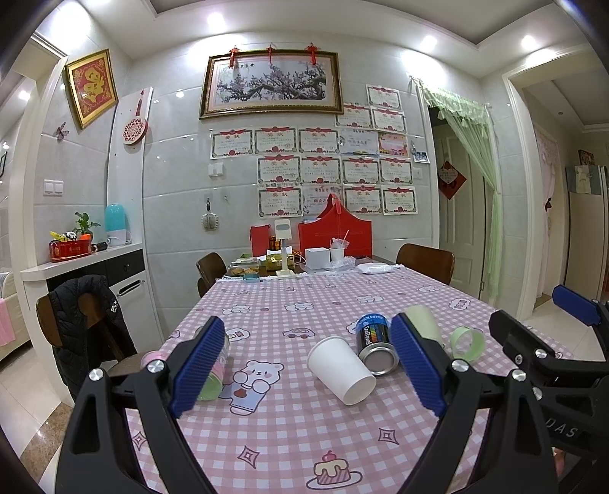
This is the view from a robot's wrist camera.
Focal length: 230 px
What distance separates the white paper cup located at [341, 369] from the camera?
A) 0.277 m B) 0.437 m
A

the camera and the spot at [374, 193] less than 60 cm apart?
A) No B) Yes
A

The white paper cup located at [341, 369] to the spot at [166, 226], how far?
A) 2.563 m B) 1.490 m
B

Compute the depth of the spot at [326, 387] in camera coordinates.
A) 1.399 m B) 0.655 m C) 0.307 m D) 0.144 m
C

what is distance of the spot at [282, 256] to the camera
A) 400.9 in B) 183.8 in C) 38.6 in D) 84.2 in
C

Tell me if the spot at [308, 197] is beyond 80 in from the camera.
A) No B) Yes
A

